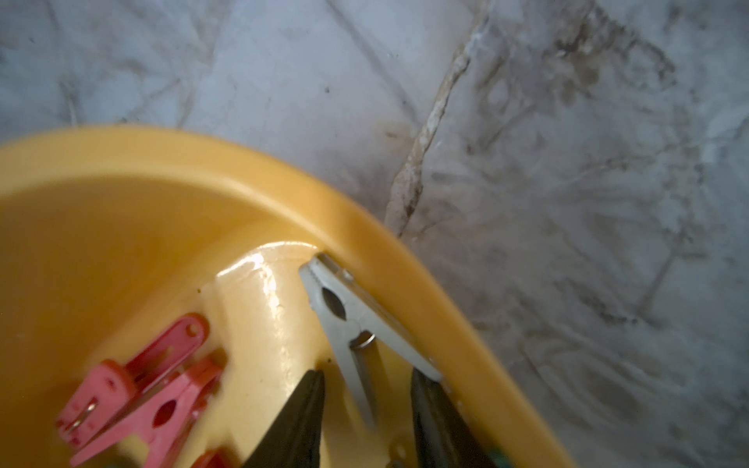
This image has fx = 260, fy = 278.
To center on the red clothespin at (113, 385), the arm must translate left.
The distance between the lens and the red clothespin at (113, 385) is 8.9 cm.
